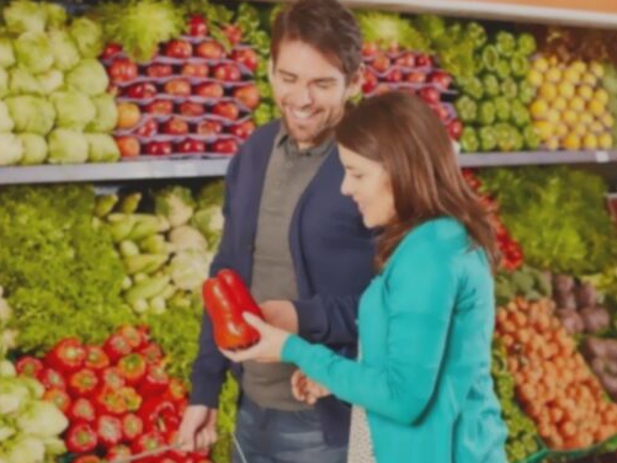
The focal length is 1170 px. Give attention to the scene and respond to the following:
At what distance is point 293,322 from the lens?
2.42 m

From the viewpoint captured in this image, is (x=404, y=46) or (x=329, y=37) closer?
(x=329, y=37)

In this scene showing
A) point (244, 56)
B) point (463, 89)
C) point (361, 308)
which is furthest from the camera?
point (463, 89)

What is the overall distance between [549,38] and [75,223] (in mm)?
2224

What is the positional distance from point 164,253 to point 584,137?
1.92 metres

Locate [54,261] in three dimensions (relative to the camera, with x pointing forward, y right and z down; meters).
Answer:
(3.27, -0.70, 0.08)

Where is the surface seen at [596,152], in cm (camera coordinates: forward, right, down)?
(455, 113, -31)

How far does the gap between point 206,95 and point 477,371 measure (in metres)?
1.78

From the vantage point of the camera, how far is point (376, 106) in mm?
2070

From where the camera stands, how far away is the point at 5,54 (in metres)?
3.31

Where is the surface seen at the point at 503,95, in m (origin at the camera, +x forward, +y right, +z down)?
(4.47, 0.74, -0.52)

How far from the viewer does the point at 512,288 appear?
4.29 metres

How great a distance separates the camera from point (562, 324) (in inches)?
171

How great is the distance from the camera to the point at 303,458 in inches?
99.4

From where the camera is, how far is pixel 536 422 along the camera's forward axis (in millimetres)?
3991

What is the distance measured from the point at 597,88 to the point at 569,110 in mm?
294

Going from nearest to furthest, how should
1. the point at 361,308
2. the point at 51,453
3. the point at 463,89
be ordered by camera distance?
the point at 361,308
the point at 51,453
the point at 463,89

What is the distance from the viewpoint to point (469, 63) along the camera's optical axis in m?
4.32

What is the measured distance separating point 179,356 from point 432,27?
62.6 inches

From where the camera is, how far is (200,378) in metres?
2.74

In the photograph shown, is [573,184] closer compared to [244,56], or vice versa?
[244,56]

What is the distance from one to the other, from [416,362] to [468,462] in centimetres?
23

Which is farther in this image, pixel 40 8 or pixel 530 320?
pixel 530 320
